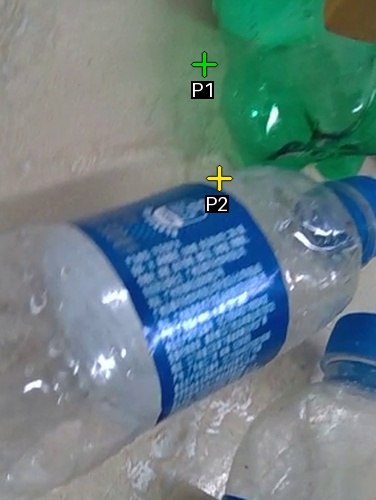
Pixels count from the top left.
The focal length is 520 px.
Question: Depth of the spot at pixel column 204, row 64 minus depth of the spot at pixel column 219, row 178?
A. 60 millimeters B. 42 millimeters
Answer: A. 60 millimeters

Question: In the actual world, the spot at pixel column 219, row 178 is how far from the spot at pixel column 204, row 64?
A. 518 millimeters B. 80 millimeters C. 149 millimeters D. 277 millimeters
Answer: B. 80 millimeters

